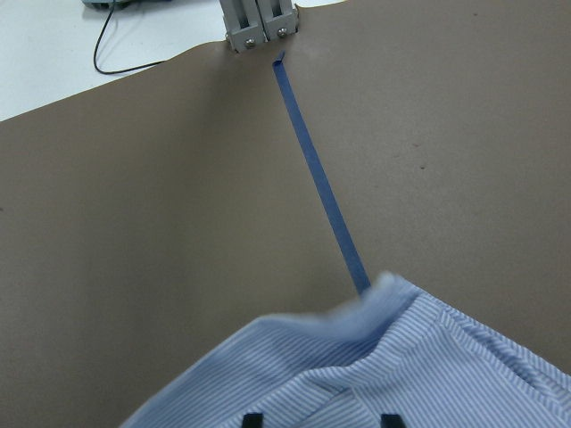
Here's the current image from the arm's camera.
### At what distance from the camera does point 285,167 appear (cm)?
It's about 33.2 cm away.

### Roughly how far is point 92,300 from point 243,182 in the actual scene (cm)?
I get 14.4 cm.

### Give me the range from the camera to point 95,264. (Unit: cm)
It's roughly 32.2 cm from the lens.

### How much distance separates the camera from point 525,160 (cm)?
About 29.6 cm from the camera.

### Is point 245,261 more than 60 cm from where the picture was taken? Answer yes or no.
No.

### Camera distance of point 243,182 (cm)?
I'd say 33.3 cm.

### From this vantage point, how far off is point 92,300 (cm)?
Looks like 30.7 cm.

